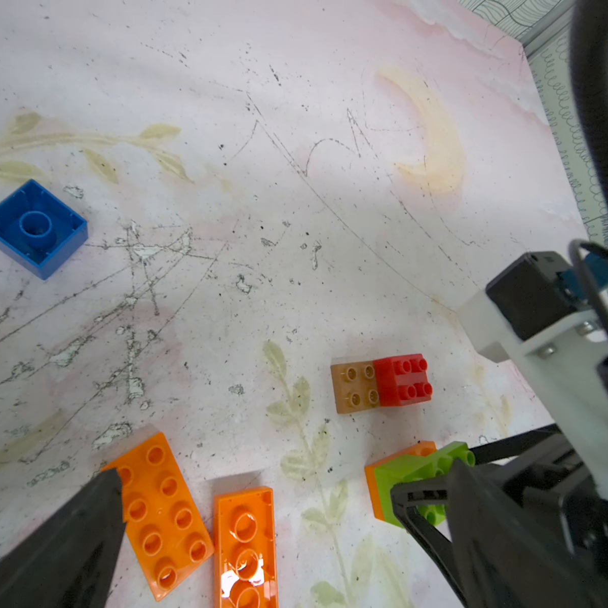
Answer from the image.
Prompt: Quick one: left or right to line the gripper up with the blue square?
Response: left

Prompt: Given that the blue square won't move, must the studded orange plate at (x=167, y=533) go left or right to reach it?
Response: left

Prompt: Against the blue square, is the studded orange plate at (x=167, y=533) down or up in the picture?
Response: down

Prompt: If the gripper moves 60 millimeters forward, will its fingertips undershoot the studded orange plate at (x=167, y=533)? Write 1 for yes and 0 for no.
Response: 0

